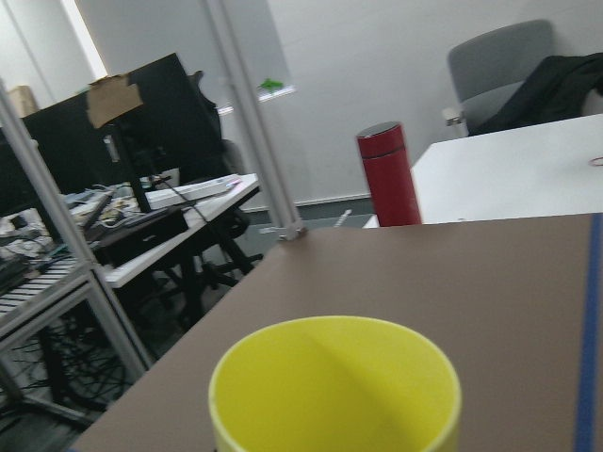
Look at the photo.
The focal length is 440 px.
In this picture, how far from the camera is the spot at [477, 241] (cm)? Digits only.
58.1
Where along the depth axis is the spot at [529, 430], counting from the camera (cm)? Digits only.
32.7
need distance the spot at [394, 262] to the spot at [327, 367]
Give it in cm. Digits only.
41.8
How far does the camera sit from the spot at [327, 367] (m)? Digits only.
0.164
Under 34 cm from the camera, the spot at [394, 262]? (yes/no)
No.
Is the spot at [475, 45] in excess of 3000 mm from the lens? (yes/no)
No.
